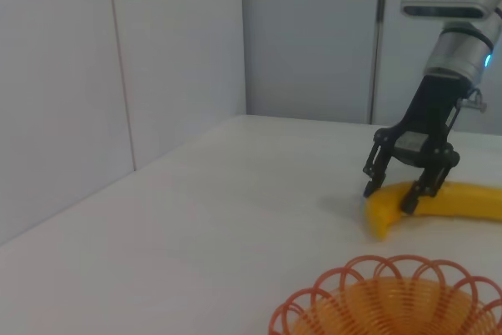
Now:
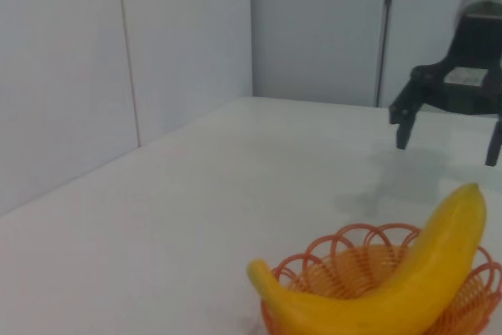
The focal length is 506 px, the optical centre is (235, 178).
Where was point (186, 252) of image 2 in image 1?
[187, 284]
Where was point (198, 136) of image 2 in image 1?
[193, 157]
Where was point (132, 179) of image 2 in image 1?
[128, 205]
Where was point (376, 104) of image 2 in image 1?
[370, 120]
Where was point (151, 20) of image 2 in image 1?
[143, 43]
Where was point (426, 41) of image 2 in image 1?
[418, 57]
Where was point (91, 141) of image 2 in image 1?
[85, 167]
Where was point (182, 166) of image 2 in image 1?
[179, 190]
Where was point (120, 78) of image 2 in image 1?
[113, 102]
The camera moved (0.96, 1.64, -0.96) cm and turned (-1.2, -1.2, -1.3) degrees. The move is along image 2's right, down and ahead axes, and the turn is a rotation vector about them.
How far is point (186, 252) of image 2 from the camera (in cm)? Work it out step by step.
Same point in image 1: (187, 284)
Lens distortion: small
With the camera's turn undone = (187, 284) rotated by (1.2, 1.2, 1.3) degrees = (196, 272)
Shift in y = 272 - 252 = 20 px
Pixels from centre = 272 - 178 = 94 px
Depth = (focal length * move down - pixels from centre * move ahead) / shift = (506 * 1.64 - 94 * (-0.96)) / 20 = (829.84 - (-90.24)) / 20 = 920.08 / 20 = 46.0 cm
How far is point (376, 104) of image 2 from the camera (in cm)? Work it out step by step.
Same point in image 1: (370, 120)
Lens distortion: small
With the camera's turn undone = (370, 120) rotated by (1.2, 1.2, 1.3) degrees = (383, 112)
Shift in y = 112 - 104 = 8 px, too small to triangulate
Depth by eye ≈ 91.5 cm
